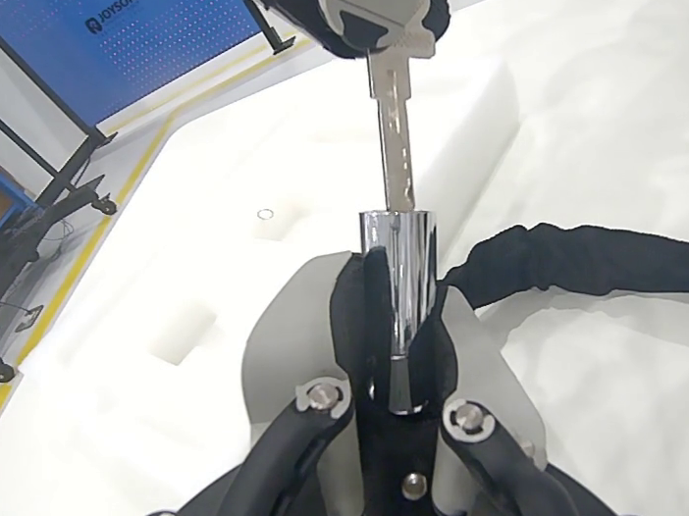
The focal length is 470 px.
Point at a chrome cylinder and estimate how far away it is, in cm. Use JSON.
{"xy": [397, 242], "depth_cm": 11.4}
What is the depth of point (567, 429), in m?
0.179
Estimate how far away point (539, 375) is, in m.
0.197
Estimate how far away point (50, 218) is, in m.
2.210
